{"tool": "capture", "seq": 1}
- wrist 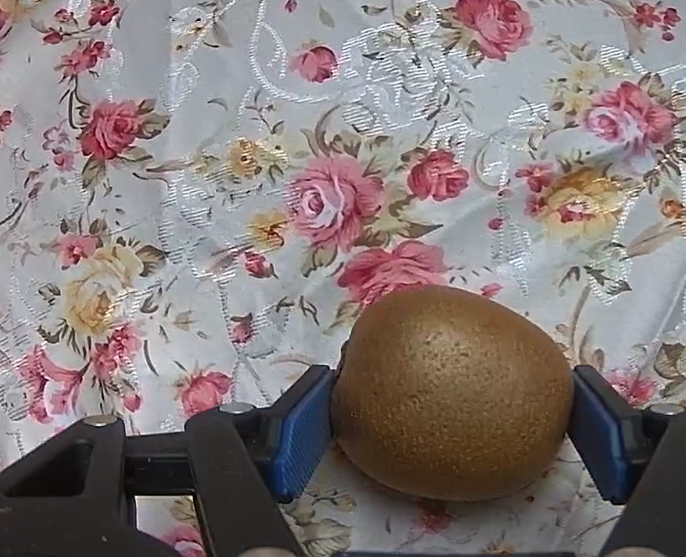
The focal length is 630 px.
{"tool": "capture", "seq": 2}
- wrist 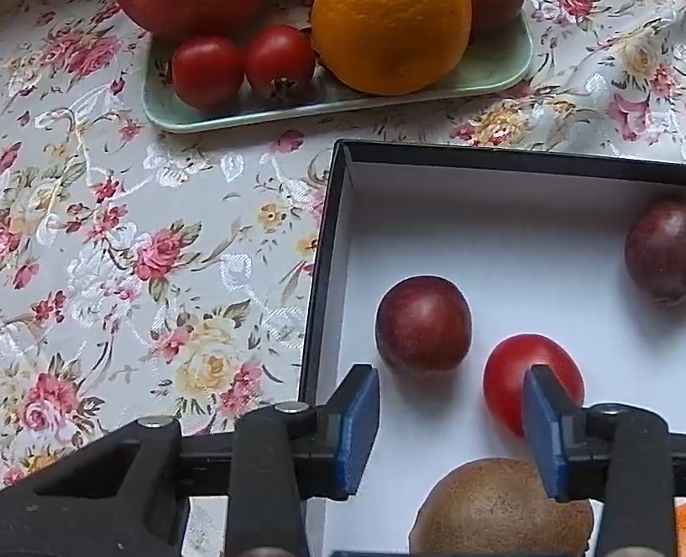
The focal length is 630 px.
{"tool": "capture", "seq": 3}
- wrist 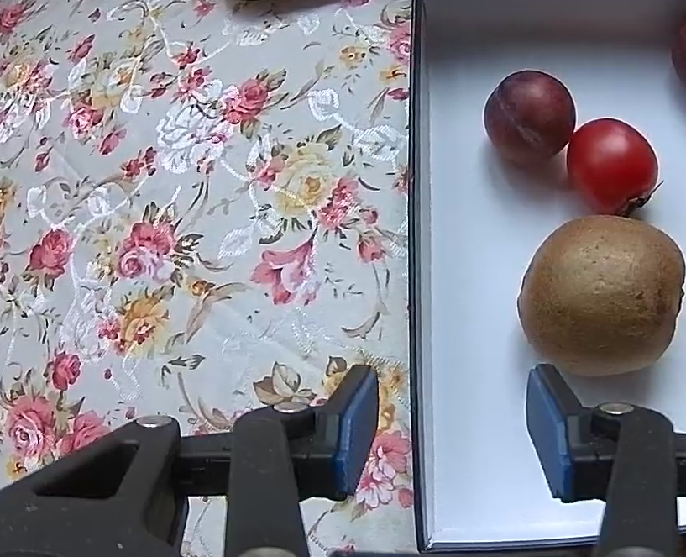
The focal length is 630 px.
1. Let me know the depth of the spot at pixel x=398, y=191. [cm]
24.7cm.
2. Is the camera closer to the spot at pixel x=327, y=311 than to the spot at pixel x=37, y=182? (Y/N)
Y.
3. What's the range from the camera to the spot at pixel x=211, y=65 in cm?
28.5cm.
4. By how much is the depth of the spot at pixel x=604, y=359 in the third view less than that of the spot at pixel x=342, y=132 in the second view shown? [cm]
8.9cm.
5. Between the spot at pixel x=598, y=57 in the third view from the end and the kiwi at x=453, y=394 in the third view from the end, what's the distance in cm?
12.4cm.
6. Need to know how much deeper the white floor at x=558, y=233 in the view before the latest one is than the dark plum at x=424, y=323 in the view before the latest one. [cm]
3.1cm.
